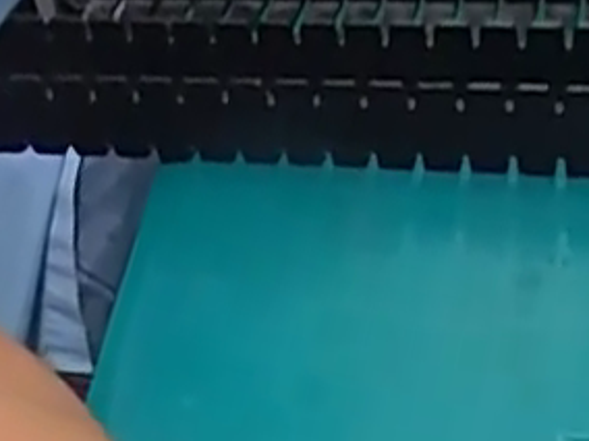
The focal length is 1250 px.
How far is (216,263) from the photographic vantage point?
1.238ft

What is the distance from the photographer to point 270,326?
1.178 ft

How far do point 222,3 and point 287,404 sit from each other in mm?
192

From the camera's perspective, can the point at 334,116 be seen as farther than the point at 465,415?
Yes

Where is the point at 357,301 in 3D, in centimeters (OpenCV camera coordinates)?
(1.8, 2.3, 35.8)

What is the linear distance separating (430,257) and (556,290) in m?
0.039

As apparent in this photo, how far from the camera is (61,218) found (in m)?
0.654

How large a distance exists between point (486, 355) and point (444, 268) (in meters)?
0.035

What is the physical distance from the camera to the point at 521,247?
0.370 m

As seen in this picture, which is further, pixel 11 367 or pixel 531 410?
pixel 531 410

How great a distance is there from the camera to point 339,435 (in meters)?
0.335

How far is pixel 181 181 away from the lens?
0.414 metres

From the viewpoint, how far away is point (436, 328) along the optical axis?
0.351m

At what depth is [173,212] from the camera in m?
0.401

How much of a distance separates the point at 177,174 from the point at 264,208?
0.034m

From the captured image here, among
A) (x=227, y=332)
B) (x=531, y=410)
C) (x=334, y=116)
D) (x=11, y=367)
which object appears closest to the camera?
(x=11, y=367)

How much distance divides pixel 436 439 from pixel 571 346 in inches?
1.91

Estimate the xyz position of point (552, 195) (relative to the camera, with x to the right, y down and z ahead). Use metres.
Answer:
(0.080, -0.008, 0.385)

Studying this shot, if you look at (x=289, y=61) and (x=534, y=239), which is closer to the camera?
(x=534, y=239)

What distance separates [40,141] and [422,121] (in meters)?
0.130

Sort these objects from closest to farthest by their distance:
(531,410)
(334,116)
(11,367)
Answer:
1. (11,367)
2. (531,410)
3. (334,116)

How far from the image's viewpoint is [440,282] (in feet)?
1.191

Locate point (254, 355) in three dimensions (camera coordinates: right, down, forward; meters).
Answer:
(-0.011, 0.038, 0.354)
